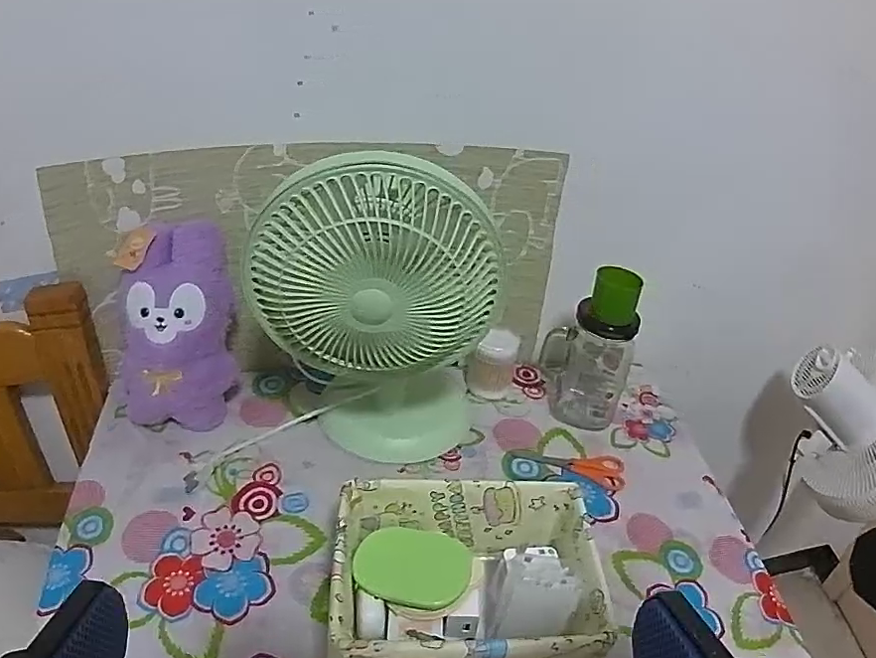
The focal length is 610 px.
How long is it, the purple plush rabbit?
Roughly 8.7 inches

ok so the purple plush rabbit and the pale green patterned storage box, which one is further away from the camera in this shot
The purple plush rabbit

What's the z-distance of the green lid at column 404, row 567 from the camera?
Roughly 18.6 inches

